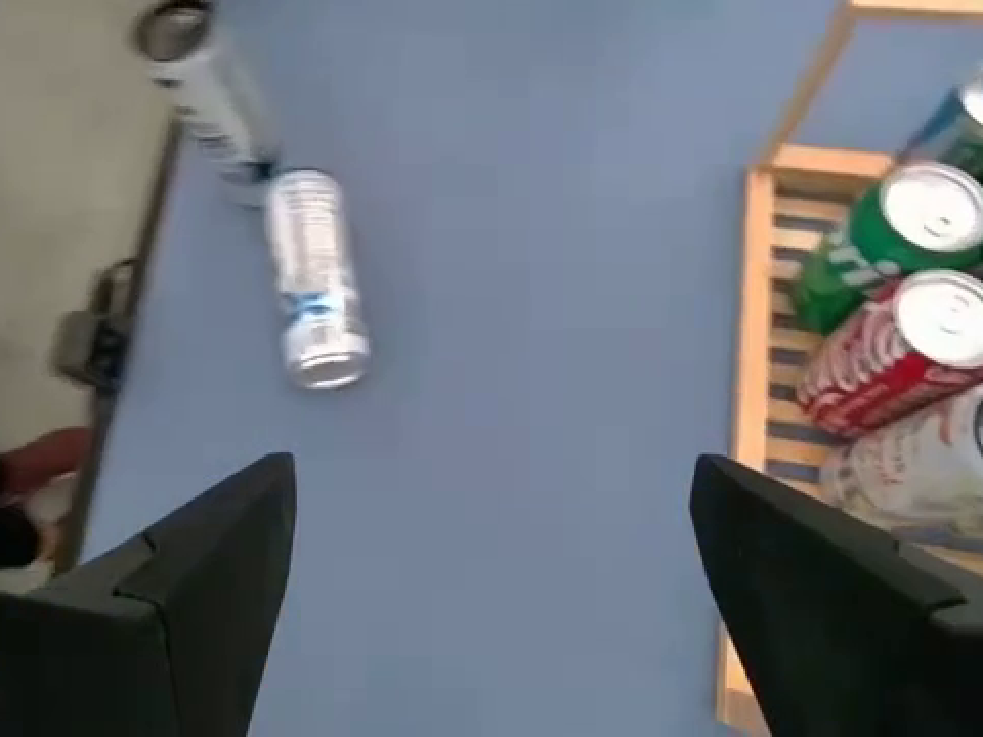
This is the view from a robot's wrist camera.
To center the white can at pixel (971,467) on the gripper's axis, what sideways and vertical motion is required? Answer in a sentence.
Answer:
In gripper coordinates, pointing the fingers straight at the white can at pixel (971,467) calls for a shift of 22.5 centimetres right and 8.6 centimetres down.
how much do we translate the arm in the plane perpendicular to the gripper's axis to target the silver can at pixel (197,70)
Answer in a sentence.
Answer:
For the TCP to aim directly at the silver can at pixel (197,70), the required in-plane correction is 16.3 centimetres left and 8.8 centimetres up.
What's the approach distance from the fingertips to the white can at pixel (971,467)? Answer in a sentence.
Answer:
In the gripper's forward direction, the gap from the tips to the white can at pixel (971,467) measures 16.3 centimetres.
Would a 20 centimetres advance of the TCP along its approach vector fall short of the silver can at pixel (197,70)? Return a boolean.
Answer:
True
